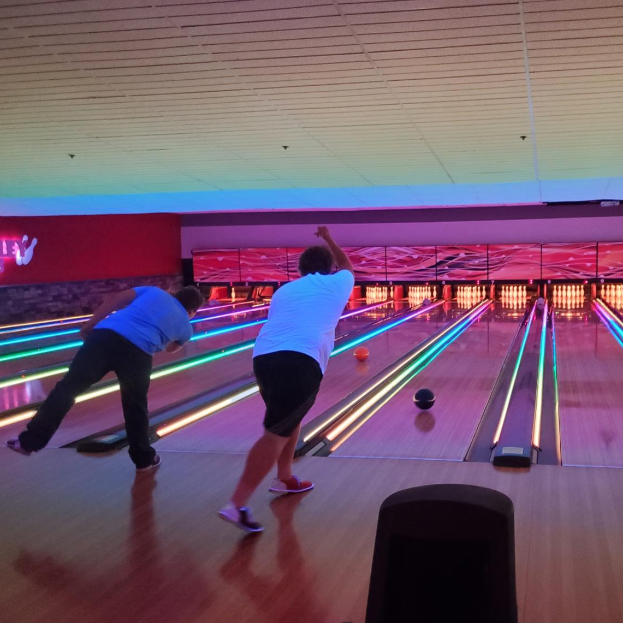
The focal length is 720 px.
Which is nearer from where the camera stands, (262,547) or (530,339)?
(262,547)

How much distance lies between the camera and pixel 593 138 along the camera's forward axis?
19.9 ft

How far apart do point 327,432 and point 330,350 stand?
162 centimetres

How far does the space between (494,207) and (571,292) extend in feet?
7.04

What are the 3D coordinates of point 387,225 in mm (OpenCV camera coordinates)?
(1512, -1707, 14361)

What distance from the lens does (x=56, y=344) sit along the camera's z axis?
812 centimetres

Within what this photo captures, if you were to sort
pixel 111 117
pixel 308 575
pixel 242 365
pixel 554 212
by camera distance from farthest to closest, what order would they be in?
pixel 554 212 → pixel 242 365 → pixel 111 117 → pixel 308 575

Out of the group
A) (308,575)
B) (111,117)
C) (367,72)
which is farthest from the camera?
(111,117)

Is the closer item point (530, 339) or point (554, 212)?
point (530, 339)

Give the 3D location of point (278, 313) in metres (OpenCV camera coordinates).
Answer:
(-0.12, 0.01, 2.54)

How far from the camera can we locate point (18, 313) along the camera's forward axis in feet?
34.5

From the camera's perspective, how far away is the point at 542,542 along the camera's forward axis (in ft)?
7.97

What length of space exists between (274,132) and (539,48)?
2.52 metres

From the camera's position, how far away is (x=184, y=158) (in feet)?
22.5

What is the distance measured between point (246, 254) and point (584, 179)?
7.56m

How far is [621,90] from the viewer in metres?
4.47

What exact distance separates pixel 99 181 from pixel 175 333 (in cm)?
571

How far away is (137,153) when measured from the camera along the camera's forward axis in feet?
21.6

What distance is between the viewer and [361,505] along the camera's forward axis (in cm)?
285

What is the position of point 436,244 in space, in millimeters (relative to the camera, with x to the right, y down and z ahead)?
(2438, -1298, 14048)

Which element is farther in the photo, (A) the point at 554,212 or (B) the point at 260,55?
(A) the point at 554,212

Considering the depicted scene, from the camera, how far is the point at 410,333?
8.88 metres

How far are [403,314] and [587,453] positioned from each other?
7.79m
